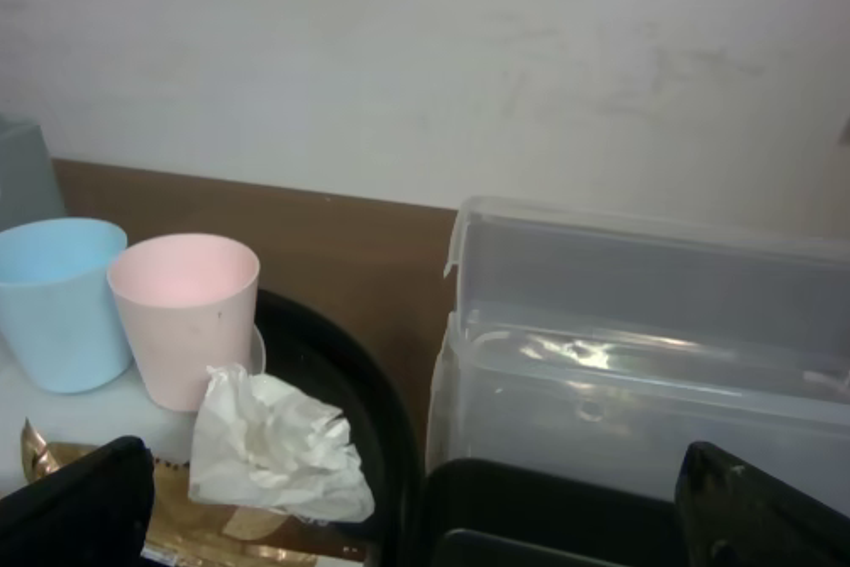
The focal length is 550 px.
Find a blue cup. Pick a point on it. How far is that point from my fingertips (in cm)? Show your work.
Where the fingertips would meet: at (410, 467), depth ≈ 9.5 cm
Blue cup: at (38, 266), depth ≈ 31.7 cm
Forward = object depth − fingertip depth = 31.7 − 9.5 = 22.2 cm
Right of the fingertips ≈ -21.7 cm
Down from the fingertips ≈ -3.4 cm
Straight-line distance = √(forward² + right² + down²) = √(22.2² + (-21.7)² + (-3.4)²) = 31.2 cm
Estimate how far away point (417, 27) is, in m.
0.544
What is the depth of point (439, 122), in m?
0.586
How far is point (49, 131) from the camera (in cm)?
66.0
